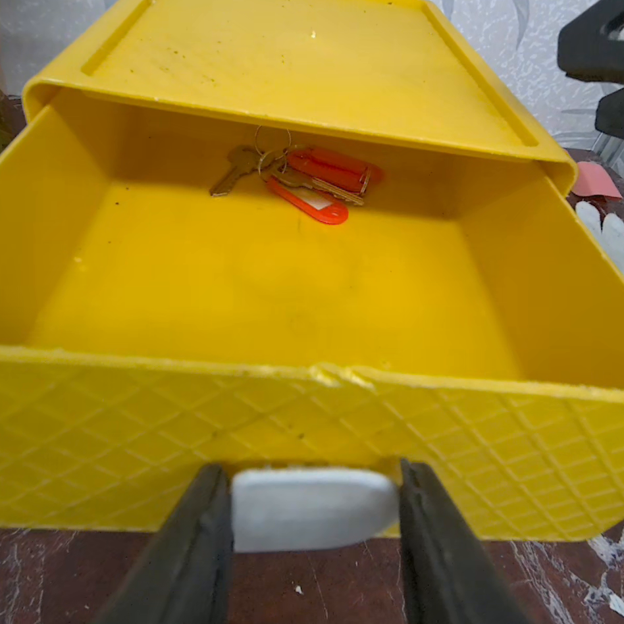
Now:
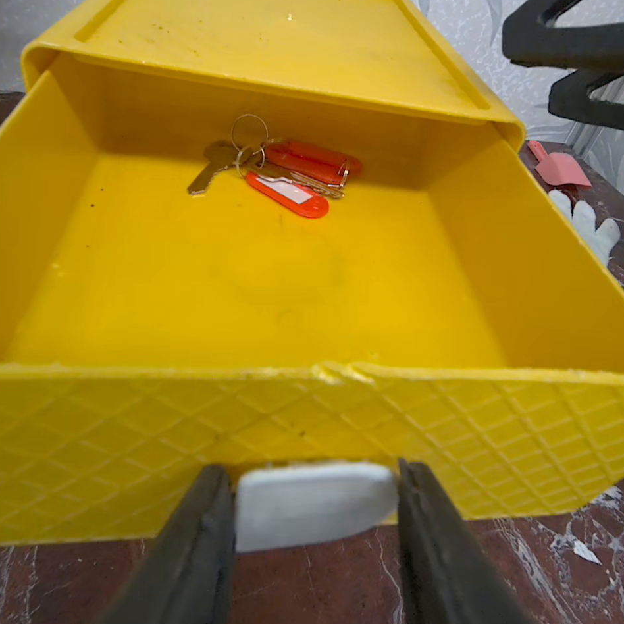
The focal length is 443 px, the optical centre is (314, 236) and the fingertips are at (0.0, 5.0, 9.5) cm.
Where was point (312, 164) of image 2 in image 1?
[333, 171]
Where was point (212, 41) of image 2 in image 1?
[230, 66]
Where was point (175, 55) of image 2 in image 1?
[190, 86]
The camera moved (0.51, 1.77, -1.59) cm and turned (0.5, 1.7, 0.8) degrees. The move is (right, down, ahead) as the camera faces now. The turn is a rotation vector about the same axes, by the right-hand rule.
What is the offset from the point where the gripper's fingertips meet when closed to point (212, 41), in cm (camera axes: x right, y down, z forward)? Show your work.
Same point in image 1: (230, 66)
Lens distortion: small, but non-square pixels can throw off triangulation
Estimated depth ~ 19.2 cm
Right of the camera ~ -4.4 cm
Down from the camera ~ -7.9 cm
Offset = (right, down, depth) - fingertips = (-4.4, -7.9, 19.2) - (0.0, 5.0, 9.5) = (-4.4, -12.9, 9.7) cm
Would the fingertips close on that exact spot? no
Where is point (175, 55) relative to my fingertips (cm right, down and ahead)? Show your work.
Same point in image 1: (190, 86)
Lens distortion: small, but non-square pixels can throw off triangulation
Estimated depth ~ 17.1 cm
Right of the camera ~ -5.4 cm
Down from the camera ~ -6.5 cm
Offset = (right, down, depth) - fingertips = (-5.4, -6.5, 17.1) - (0.0, 5.0, 9.5) = (-5.4, -11.5, 7.6) cm
Would the fingertips close on that exact spot? no
